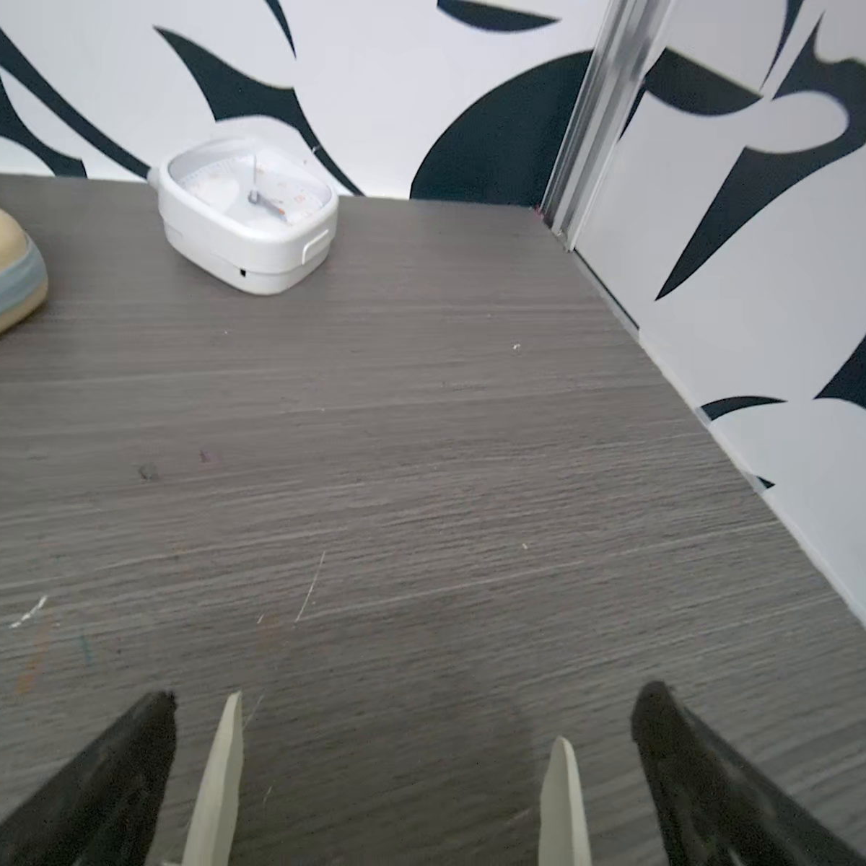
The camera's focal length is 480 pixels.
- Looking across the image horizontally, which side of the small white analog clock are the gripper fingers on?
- Right
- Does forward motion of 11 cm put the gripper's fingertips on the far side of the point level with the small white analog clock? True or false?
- False
